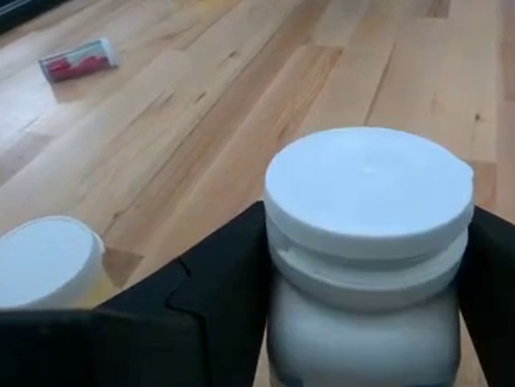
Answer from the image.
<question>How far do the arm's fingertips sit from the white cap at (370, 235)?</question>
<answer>Around 37 mm</answer>
